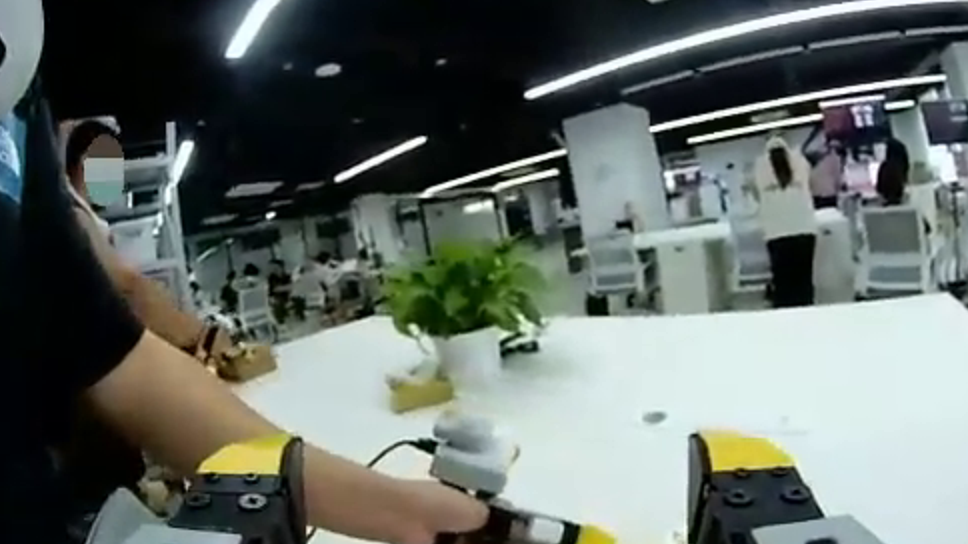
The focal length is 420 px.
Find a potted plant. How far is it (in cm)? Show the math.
Location: (471, 293)
Edges: (429, 337), (518, 248)
Size in the image = sqrt((518 - 429)^2 + (337 - 248)^2) = 126 px
Physical size: about 27.8 cm
Depth = focal length * physical size / size in the image = 420 * 27.8 / 126 = 92.7 cm
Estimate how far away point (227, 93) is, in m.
3.015
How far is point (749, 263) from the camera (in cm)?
273.7
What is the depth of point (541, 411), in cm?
72.1
